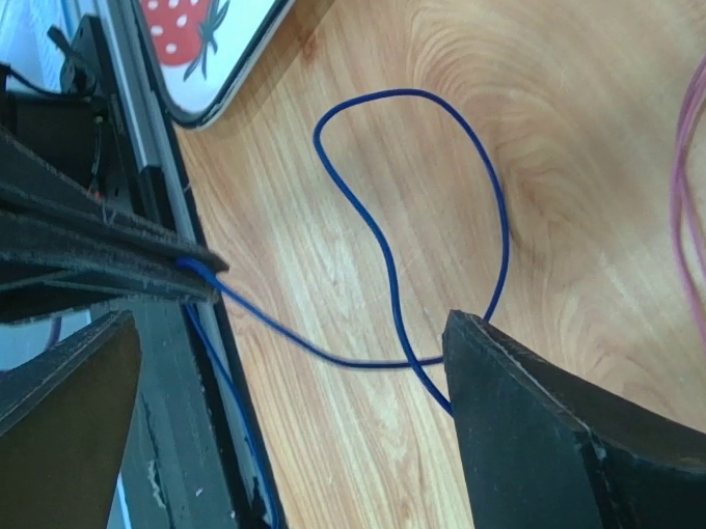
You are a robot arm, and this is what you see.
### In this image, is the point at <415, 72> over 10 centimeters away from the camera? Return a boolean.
true

